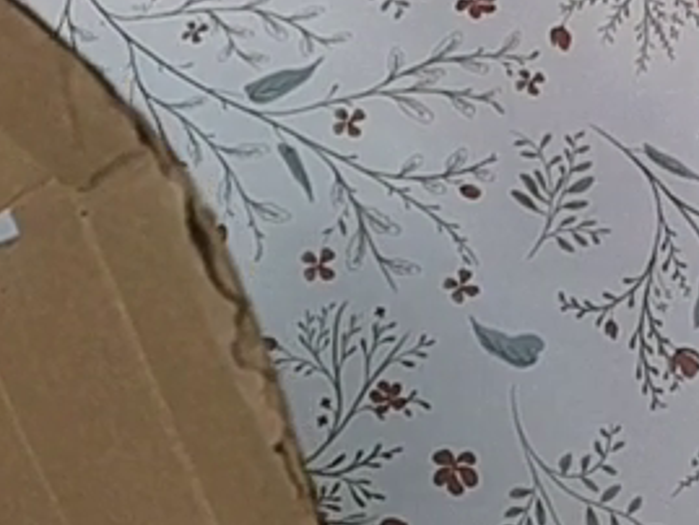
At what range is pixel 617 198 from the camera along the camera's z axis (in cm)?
33.3

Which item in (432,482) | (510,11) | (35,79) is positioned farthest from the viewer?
(510,11)

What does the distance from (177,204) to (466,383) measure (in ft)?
0.657

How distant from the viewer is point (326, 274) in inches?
13.28

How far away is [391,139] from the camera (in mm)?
354

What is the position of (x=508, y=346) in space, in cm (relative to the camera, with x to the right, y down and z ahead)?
(5.8, 3.0, 31.8)

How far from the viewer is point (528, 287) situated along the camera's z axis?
1.066ft

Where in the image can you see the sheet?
(19, 458)

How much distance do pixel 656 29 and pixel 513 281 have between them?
5.21 inches

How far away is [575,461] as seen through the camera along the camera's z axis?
30.1cm

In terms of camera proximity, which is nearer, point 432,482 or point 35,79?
point 35,79

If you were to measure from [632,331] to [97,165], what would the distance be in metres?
0.235

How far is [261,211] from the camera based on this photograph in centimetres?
35.1

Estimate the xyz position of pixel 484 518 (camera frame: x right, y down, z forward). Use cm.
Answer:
(4.8, 8.8, 29.8)

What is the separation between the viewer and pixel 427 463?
307 mm

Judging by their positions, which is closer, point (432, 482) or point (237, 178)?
point (432, 482)

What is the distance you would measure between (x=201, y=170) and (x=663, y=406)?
0.667 ft

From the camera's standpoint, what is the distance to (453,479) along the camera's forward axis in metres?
0.304
